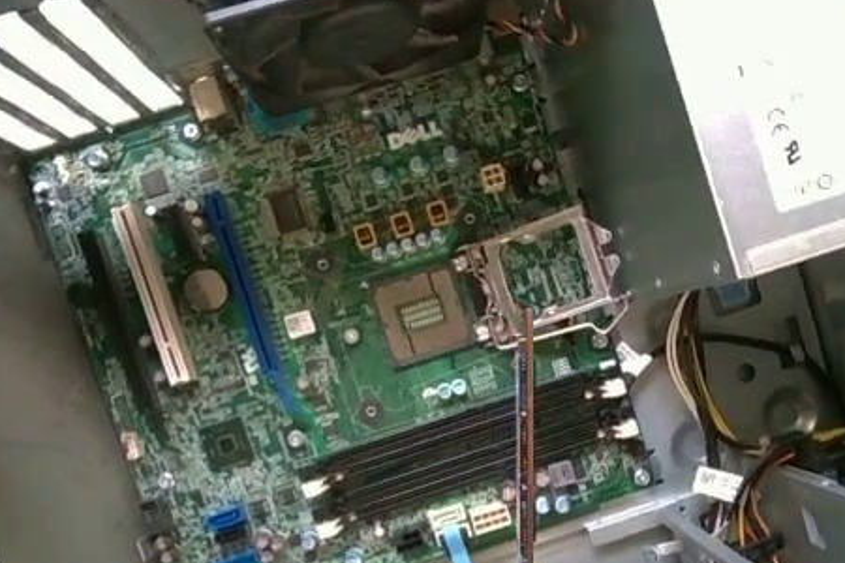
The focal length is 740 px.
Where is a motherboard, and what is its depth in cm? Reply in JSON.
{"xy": [299, 288], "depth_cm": 35.9}
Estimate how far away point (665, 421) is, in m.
0.38
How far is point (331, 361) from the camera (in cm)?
36.2
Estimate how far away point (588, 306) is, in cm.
34.4
